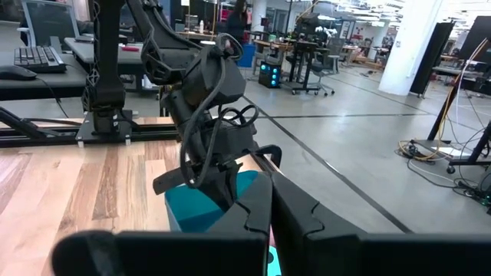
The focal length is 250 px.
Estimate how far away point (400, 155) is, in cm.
284.7
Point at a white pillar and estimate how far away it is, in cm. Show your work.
Location: (420, 11)
Opposite edges: (395, 40), (425, 49)
Apparent size = sqrt((425 - 395)^2 + (49 - 40)^2) = 31 px
Real size ≈ 57.8 cm
Depth = focal length * real size / apparent size = 250 * 57.8 / 31 = 466.1 cm
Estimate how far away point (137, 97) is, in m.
3.295
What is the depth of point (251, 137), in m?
0.353
